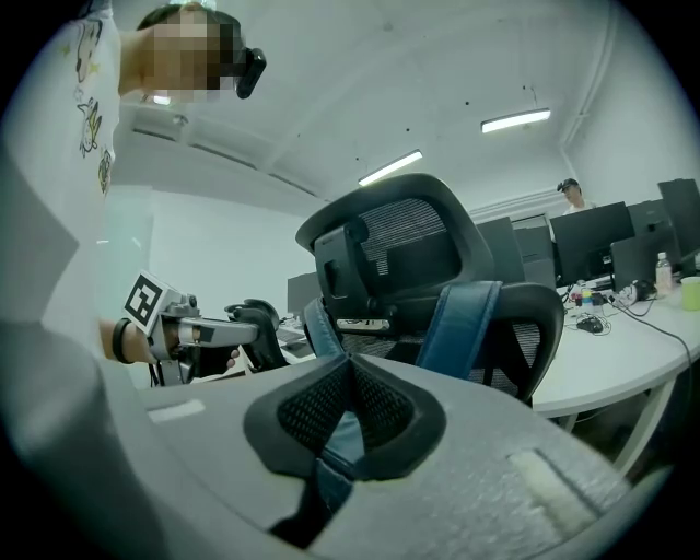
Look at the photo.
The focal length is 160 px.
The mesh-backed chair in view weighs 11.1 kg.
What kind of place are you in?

An office or lab workspace

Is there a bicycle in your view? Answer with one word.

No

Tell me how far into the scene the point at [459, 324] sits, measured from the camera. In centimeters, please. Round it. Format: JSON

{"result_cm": 15}

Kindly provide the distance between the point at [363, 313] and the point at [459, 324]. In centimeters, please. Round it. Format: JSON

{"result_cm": 11}

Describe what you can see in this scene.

A black mesh-backed chair stands in the middle of the view, with blue straps hanging over it. On the left, a person in a white patterned top is holding a gripper device with a black-and-white square marker on it. Behind them are white walls, ceiling lights, and a white desk with monitors, a bottle and cables, with another person in the background.

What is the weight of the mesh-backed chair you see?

11.1 kg

